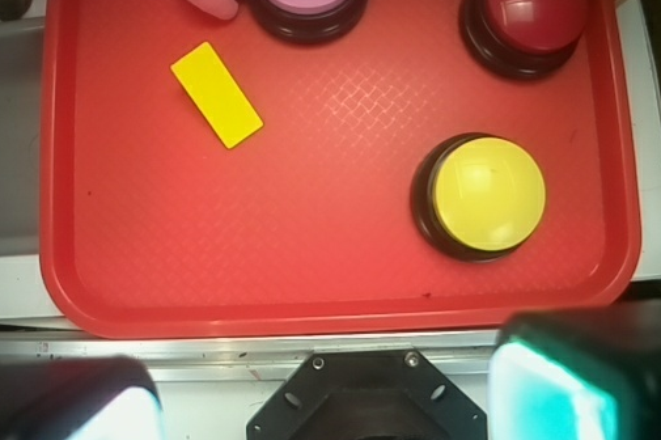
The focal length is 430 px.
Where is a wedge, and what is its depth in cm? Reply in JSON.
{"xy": [216, 94], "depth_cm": 28.4}
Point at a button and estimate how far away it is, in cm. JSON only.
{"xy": [484, 194], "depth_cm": 26.1}
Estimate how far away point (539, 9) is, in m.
0.268
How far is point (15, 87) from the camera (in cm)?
31.9
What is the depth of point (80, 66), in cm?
30.0
